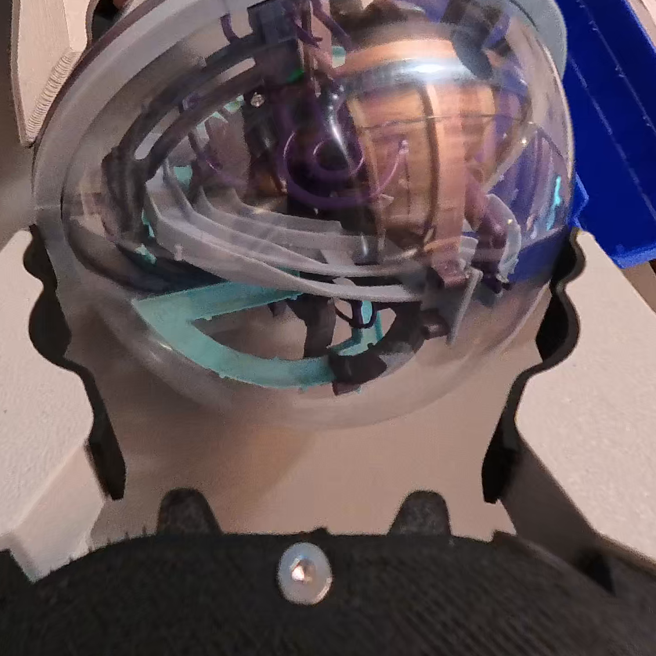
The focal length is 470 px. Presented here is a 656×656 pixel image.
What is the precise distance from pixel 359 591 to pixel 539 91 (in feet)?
0.347

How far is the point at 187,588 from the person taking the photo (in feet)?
0.174

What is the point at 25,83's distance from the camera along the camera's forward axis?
0.338ft

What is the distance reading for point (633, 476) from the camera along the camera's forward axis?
7.0cm

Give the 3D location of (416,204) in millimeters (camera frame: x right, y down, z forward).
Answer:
(19, -28, 100)

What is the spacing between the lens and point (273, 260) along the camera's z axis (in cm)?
10.0

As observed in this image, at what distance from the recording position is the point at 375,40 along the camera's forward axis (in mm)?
88

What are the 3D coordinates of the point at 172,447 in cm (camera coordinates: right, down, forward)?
(-6.5, 4.6, 19.9)

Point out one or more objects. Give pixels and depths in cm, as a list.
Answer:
- ball (301, 174): 9.6 cm

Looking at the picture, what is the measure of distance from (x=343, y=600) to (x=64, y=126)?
0.100 m

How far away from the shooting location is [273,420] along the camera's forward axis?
138 millimetres

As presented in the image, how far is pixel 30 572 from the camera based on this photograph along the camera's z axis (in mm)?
64

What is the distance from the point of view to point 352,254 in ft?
0.336
